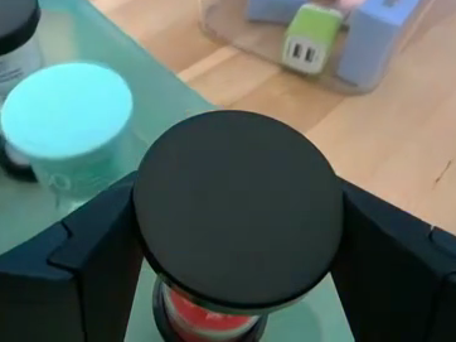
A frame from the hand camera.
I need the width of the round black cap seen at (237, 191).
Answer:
4.4cm
